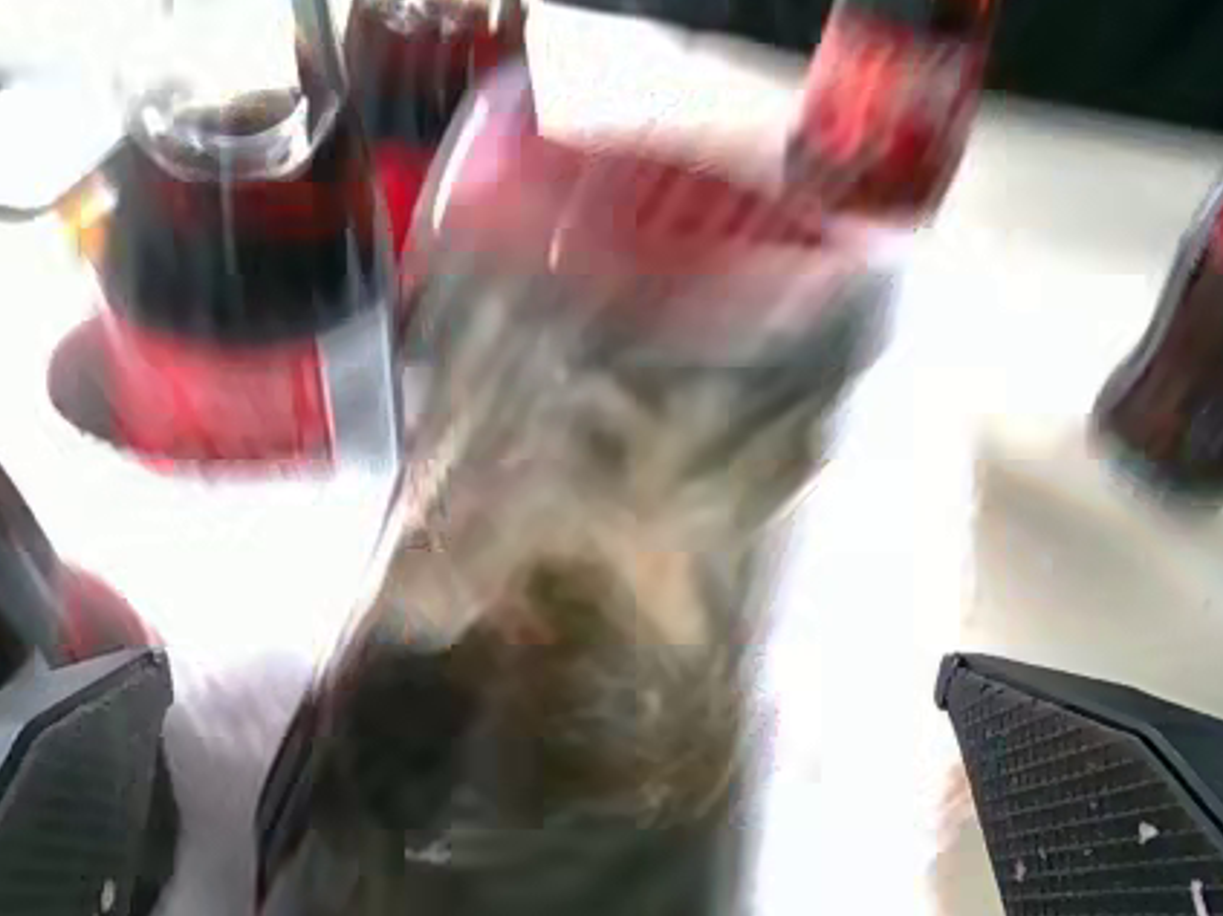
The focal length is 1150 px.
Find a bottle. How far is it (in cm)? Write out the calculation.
Pixel: (897, 65)
Edges: (825, 32), (984, 75)
Apparent size = √((984 - 825)² + (75 - 32)²) = 165 px
Real size ≈ 5.1 cm
Depth = focal length × real size / apparent size = 1150 × 5.1 / 165 = 35.5 cm
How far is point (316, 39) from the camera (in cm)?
17.4
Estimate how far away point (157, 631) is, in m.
0.166
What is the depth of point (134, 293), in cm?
18.8
